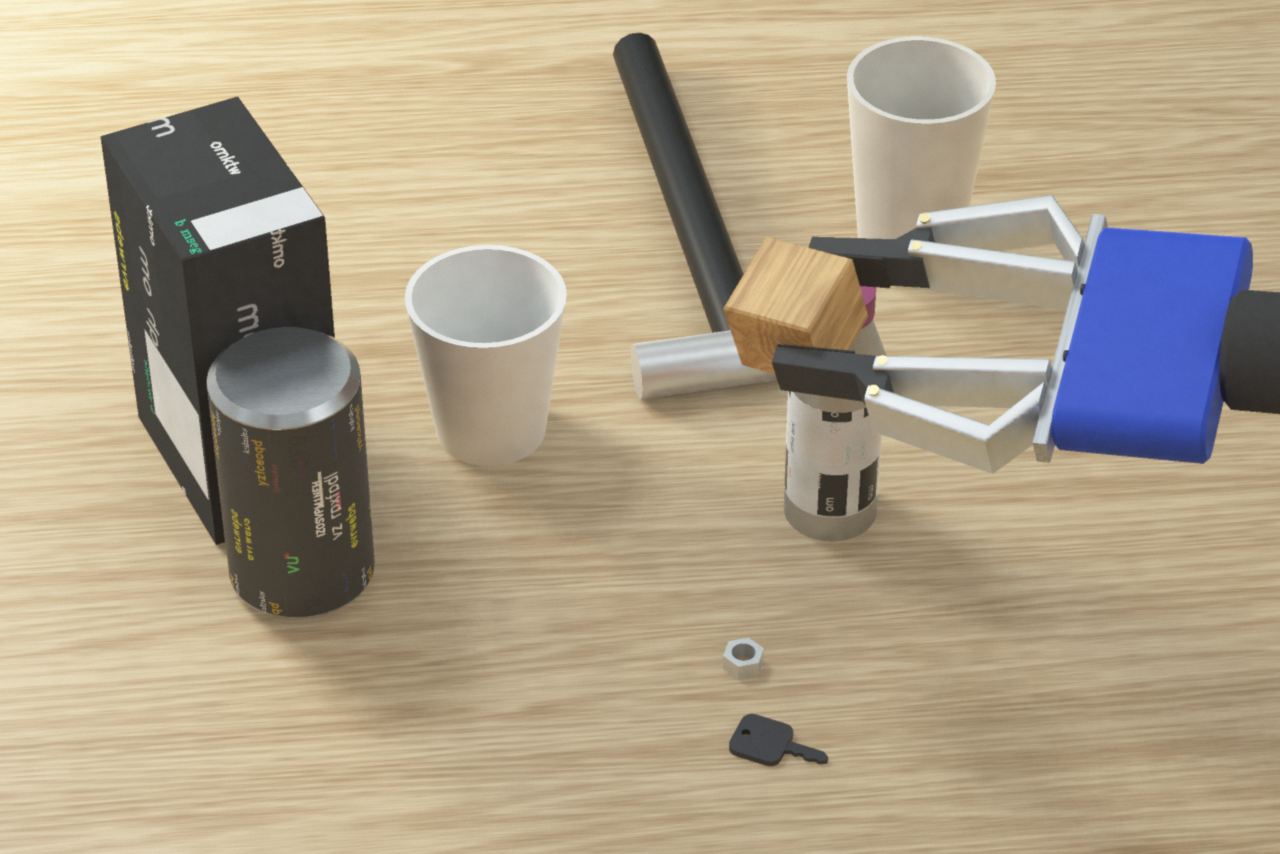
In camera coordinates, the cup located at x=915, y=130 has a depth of 1.55 meters.
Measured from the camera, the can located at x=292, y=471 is 1.39 meters away.
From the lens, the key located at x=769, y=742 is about 1.39 meters away.
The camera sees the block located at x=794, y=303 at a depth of 1.33 meters.
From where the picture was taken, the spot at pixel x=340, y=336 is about 1.60 meters away.
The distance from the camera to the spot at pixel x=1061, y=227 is 1.33 meters.
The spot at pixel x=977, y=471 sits 1.53 meters from the camera.
